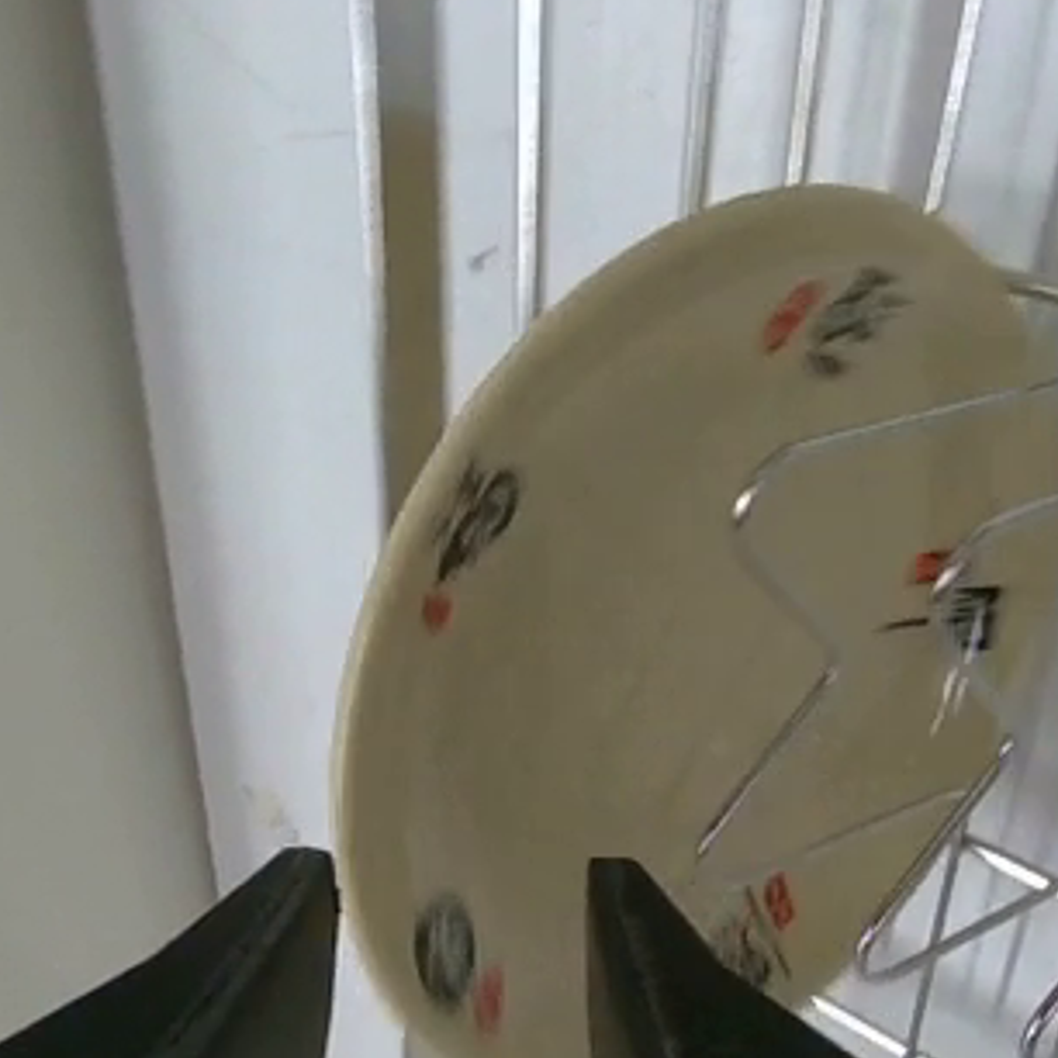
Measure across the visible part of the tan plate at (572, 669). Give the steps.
True size ≈ 14.3 cm
Opposite edges: (415, 1028), (963, 246)
Size in pixels = √((963 − 415)² + (1028 − 246)²) = 955 px
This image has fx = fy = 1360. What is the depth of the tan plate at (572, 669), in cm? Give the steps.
Depth = focal length × true size / size in pixels = 1360 × 14.3 / 955 = 20.4 cm
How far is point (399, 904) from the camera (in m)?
0.210
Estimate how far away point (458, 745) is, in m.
0.206
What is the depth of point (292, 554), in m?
0.452
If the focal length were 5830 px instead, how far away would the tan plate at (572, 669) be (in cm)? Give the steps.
Depth = focal length × true size / size in pixels = 5830 × 14.3 / 955 = 87.3 cm
